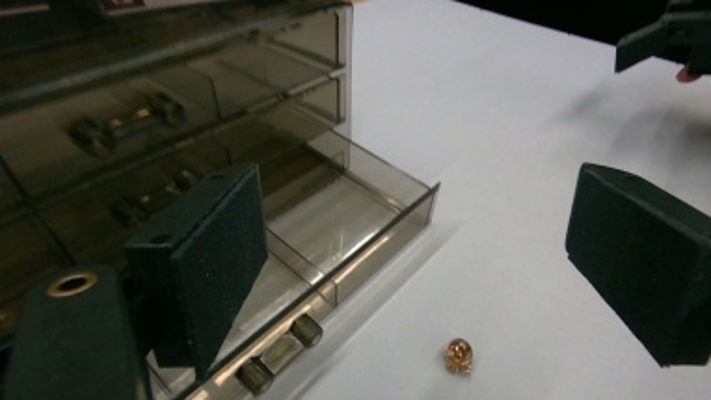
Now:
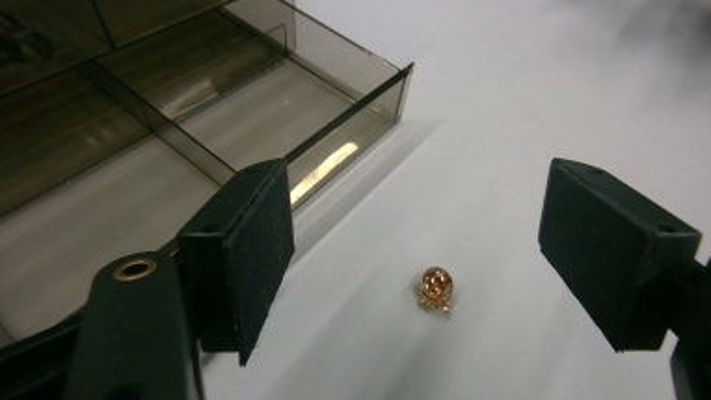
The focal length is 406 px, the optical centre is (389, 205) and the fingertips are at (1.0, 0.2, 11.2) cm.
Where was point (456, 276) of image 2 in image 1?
[475, 345]
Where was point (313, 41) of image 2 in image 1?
[363, 163]
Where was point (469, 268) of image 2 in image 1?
[488, 340]
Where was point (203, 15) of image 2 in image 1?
[295, 150]
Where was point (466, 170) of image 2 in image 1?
[483, 262]
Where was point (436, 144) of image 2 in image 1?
[459, 241]
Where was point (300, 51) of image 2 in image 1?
[352, 169]
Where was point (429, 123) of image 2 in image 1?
[452, 224]
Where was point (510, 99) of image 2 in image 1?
[519, 203]
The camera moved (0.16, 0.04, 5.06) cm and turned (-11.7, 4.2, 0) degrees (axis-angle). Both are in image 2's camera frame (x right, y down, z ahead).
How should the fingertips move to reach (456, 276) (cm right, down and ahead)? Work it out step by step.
In image 1: (475, 345)
Lens distortion: small, but there's too little parallax to triangulate reliably
Depth: about 14.2 cm
Right of the camera = (x - centre x) * depth / focal length = (456 - 389) * 14.2 / 406 = 2.3 cm
Down from the camera = (y - centre y) * depth / focal length = (276 - 205) * 14.2 / 406 = 2.5 cm
From the fingertips = (right, down, depth) - fingertips = (2.3, 2.5, 14.2) - (1.0, 0.2, 11.2) = (1.3, 2.3, 3.0) cm
If I closed now, would that point be between the fingertips? no
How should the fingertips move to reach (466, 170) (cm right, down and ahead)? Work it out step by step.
In image 1: (483, 262)
Lens distortion: small
Without the rotation = (483, 262) rotated by (11.7, -4.2, 0) degrees = (451, 178)
Shift in x = 451 - 466 = -15 px
Pixels from centre = 451 - 389 = 62 px
Depth = (focal length * move right - pixels from centre * move ahead) / shift = (406 * 0.16 - 62 * 5.06) / (-15) = (64.96 - 313.72) / (-15) = -248.76 / (-15) = 16.6 cm
Right of the camera = (x - centre x) * depth / focal length = (466 - 389) * 16.6 / 406 = 3.1 cm
Down from the camera = (y - centre y) * depth / focal length = (170 - 205) * 16.6 / 406 = -1.4 cm
From the fingertips = (right, down, depth) - fingertips = (3.1, -1.4, 16.6) - (1.0, 0.2, 11.2) = (2.1, -1.6, 5.4) cm
If I closed now, would that point be between the fingertips? no
